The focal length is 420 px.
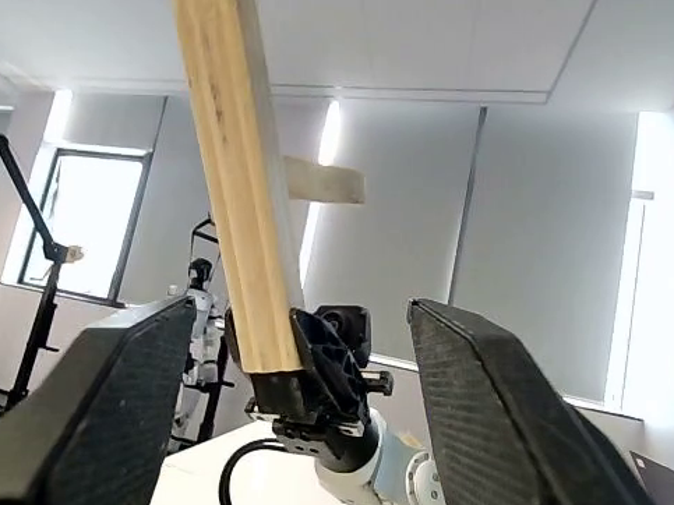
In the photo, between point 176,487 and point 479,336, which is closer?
point 479,336

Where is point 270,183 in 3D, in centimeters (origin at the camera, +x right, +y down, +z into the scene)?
(-4.2, -4.3, 26.4)

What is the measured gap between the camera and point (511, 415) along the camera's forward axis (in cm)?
6.0

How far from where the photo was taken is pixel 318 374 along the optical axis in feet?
0.947

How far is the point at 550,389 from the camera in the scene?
0.063 meters

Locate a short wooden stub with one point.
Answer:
[325, 182]

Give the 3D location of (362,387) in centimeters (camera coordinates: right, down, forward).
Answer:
(1.9, 10.4, 32.1)

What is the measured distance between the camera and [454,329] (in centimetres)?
7.7

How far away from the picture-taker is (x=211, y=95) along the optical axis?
0.256 m

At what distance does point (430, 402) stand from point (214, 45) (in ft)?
0.784

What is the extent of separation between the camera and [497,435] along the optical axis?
62 millimetres

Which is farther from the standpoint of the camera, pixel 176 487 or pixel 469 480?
pixel 176 487

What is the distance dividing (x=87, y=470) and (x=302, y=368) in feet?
0.767

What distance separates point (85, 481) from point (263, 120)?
0.238 meters

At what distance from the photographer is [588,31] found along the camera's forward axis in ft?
6.741

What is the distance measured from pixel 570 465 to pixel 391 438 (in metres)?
0.330

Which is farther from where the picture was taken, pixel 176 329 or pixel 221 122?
pixel 221 122

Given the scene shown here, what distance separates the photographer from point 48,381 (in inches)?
2.31
